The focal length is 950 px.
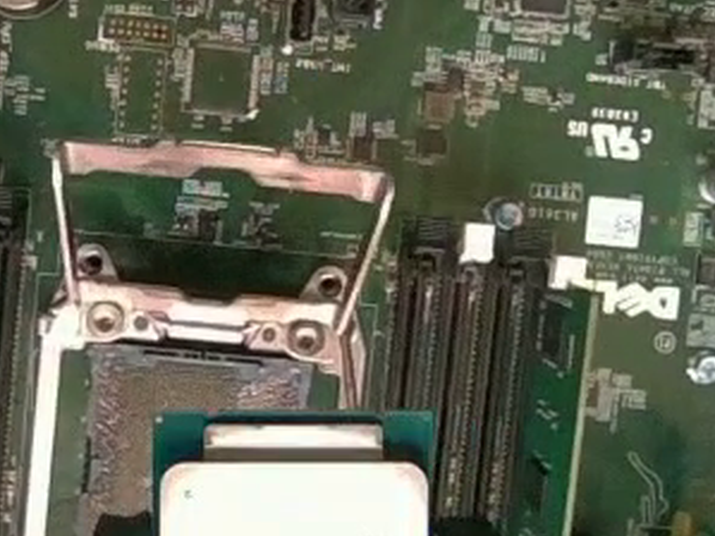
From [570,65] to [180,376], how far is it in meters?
0.120

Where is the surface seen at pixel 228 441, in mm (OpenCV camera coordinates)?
(-21, 27, 150)

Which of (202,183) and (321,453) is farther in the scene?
(202,183)

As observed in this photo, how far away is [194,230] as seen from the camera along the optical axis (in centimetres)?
22.4

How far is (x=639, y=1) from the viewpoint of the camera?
23.4 centimetres

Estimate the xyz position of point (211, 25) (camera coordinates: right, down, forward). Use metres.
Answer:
(-0.035, -0.058, 0.219)

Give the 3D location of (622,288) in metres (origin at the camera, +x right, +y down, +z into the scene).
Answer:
(0.064, 0.004, 0.241)

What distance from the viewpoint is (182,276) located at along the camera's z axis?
0.736 ft

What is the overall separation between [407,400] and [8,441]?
0.096m

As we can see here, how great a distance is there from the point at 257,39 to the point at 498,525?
0.132 meters

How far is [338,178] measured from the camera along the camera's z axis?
0.225 m

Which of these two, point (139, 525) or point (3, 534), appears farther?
point (3, 534)

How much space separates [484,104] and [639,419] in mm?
87

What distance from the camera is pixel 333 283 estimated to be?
22.9 centimetres

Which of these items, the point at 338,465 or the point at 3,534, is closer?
the point at 338,465

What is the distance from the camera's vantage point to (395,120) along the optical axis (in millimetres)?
228

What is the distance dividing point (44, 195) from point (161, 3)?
5.3 cm

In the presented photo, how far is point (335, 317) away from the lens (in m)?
0.226

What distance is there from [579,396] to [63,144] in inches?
4.98

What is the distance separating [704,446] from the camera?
9.80 inches

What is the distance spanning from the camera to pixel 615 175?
23.8 centimetres
